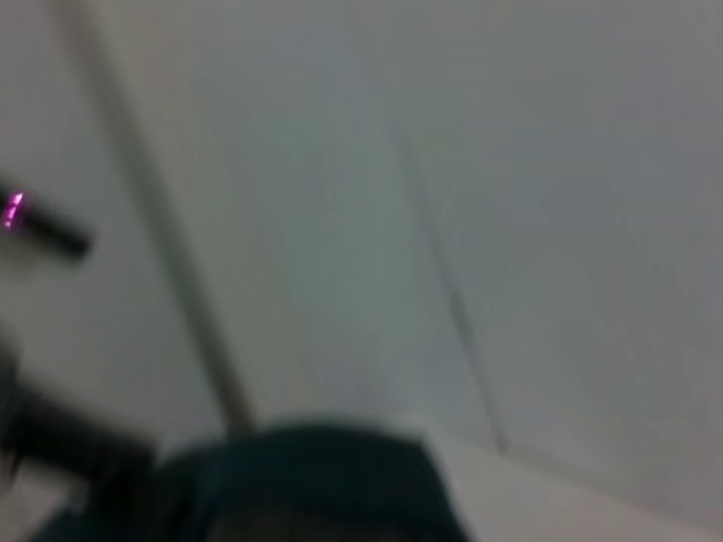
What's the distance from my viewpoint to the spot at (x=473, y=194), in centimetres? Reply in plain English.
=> Maybe 61.0 cm.
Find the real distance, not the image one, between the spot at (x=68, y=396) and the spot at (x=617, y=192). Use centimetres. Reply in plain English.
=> About 119.0 cm, straight-line.
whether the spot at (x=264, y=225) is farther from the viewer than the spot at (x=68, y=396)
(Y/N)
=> N
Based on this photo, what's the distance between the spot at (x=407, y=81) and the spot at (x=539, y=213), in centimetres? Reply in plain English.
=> I get 13.6 cm.
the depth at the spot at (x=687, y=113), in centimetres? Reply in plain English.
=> Looks like 44.6 cm.
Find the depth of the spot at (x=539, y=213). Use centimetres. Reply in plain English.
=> The spot at (x=539, y=213) sits about 56.3 cm away.
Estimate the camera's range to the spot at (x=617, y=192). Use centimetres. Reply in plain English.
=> I'd say 50.4 cm.
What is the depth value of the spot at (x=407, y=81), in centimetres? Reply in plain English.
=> Approximately 61.6 cm.
